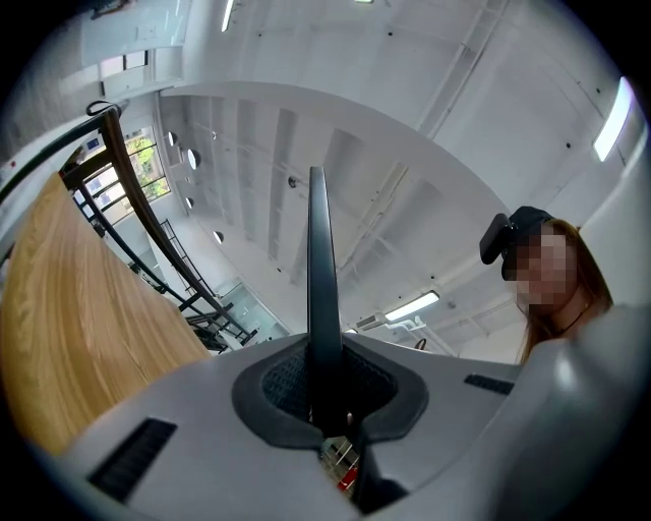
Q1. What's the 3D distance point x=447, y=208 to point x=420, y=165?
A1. 1.54 m

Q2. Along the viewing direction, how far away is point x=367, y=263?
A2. 3.24 m

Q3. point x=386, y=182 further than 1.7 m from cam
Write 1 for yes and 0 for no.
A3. 1

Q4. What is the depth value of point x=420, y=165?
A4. 0.75 m

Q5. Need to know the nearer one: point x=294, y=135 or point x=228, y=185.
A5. point x=294, y=135

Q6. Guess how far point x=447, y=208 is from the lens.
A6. 1.76 m

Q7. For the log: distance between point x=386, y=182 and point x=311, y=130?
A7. 1.89 m

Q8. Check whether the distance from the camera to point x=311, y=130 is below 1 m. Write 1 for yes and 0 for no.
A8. 0

